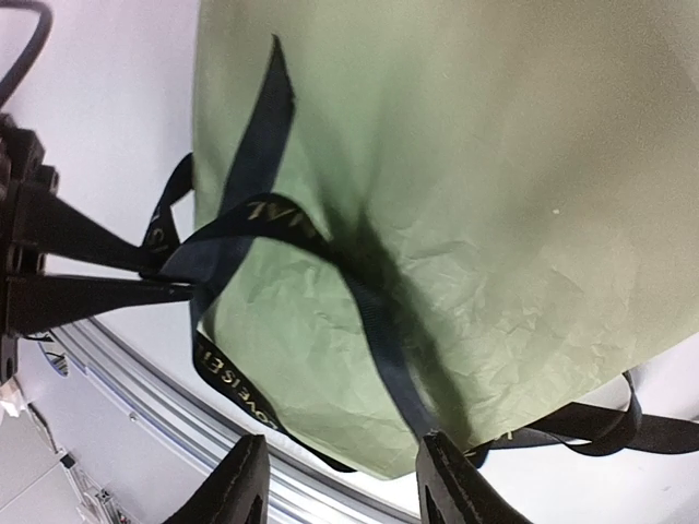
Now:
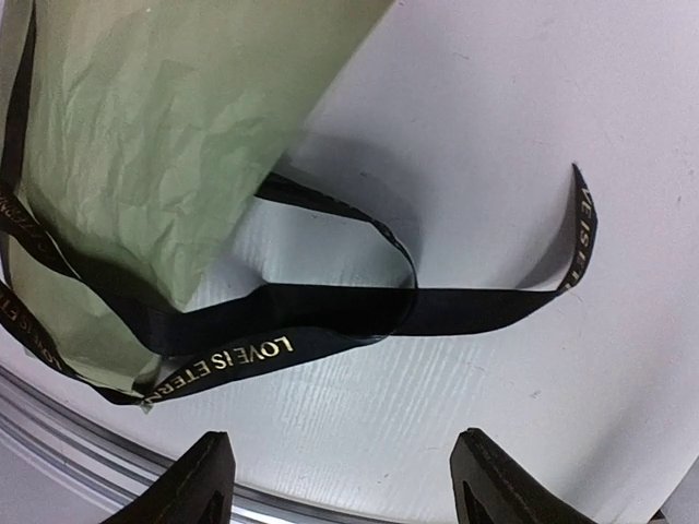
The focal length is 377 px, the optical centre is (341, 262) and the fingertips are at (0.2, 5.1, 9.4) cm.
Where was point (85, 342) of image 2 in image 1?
[323, 427]
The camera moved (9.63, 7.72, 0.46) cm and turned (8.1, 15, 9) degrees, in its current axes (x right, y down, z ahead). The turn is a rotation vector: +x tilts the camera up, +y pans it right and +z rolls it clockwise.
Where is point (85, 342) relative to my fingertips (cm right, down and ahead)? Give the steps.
Match in image 1: (323, 427)
Lens distortion: noticeable, but triangulation still works here
Corrected for the turn = (323, 427) rotated by (-8.1, -15, -9) degrees = (250, 513)
Shift in y = 513 − 342 = 171 px
Pixels from centre = 513 − 262 = 251 px
Depth = (focal length × move down − pixels from centre × move ahead) ÷ shift = (377 × 7.72 − 251 × 0.46) ÷ 171 = (2910.44 − 115.46) ÷ 171 = 2794.98 ÷ 171 = 16.3 cm
Right of the camera ≈ -13.4 cm
Down from the camera ≈ 4.2 cm
From the fingertips = (right, down, depth) − fingertips = (-13.4, 4.2, 16.3) − (0.2, 5.1, 9.4) = (-13.6, -0.9, 6.9) cm
Is that point where the fingertips would close? no
